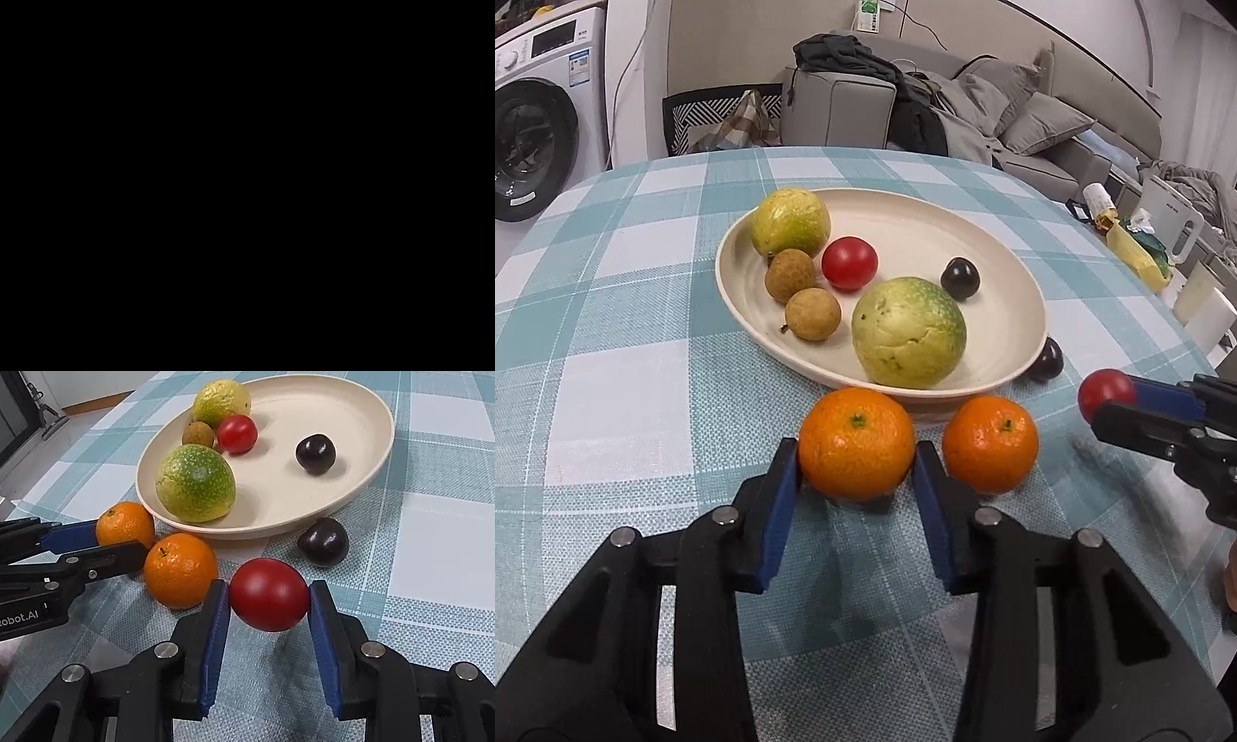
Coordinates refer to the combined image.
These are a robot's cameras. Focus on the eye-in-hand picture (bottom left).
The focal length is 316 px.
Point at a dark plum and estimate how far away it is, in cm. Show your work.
Pixel: (316, 454)
Endpoints: (303, 439), (329, 468)
Apparent size = √((329 - 303)² + (468 - 439)²) = 39 px
True size ≈ 2.5 cm
Distance from the camera = focal length · true size / apparent size = 316 · 2.5 / 39 = 20.3 cm
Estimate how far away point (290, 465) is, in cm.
22.8
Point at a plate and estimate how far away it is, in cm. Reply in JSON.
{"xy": [330, 406], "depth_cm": 26.4}
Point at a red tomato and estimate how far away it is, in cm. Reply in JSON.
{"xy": [268, 594], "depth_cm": 11.1}
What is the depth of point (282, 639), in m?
0.145
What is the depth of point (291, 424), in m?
0.264
